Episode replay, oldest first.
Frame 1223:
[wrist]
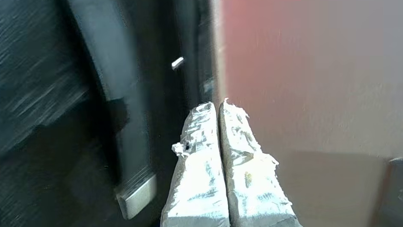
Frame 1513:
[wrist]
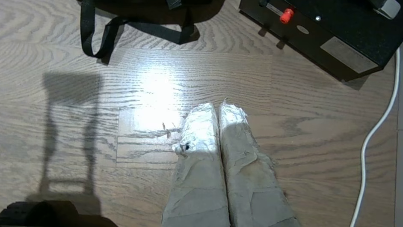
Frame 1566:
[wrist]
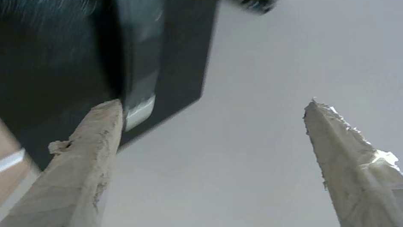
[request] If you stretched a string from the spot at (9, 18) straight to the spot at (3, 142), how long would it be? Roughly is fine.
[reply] Approximately 0.28 m
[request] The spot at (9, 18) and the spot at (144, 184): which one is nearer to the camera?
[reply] The spot at (9, 18)
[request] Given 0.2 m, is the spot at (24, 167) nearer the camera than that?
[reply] No
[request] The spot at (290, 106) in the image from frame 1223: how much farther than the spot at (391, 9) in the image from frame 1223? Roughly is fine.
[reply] Approximately 0.12 m
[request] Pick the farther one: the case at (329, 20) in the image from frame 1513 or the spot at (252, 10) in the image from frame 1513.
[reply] The spot at (252, 10) in the image from frame 1513
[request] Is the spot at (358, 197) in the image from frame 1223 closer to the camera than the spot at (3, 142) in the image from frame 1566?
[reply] No
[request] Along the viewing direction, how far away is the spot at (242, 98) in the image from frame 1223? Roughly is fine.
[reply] Approximately 0.47 m
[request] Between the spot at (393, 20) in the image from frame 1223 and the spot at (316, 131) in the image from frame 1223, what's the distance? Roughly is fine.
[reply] Approximately 0.17 m
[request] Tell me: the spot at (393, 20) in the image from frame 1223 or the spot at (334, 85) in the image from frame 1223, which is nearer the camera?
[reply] The spot at (393, 20) in the image from frame 1223
